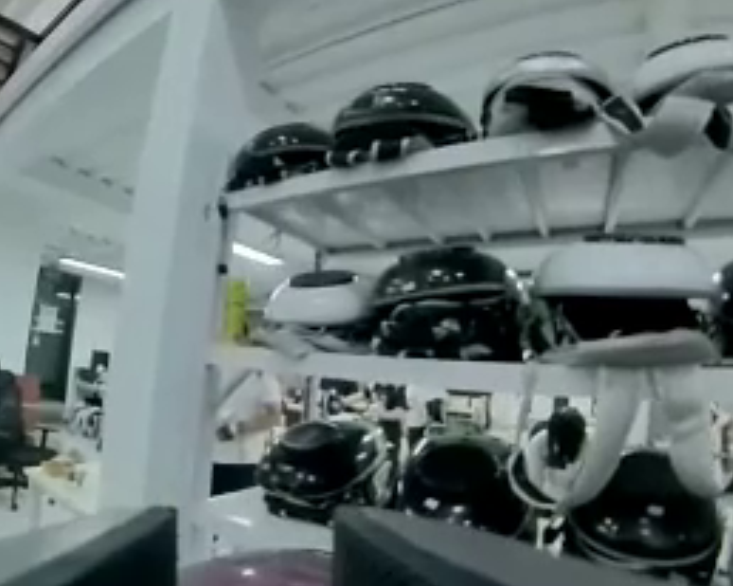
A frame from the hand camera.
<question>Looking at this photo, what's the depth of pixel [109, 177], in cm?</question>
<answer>323 cm</answer>
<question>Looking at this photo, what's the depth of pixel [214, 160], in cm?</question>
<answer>115 cm</answer>
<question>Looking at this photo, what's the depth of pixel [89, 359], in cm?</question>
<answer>536 cm</answer>
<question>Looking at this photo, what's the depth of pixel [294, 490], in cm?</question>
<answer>100 cm</answer>
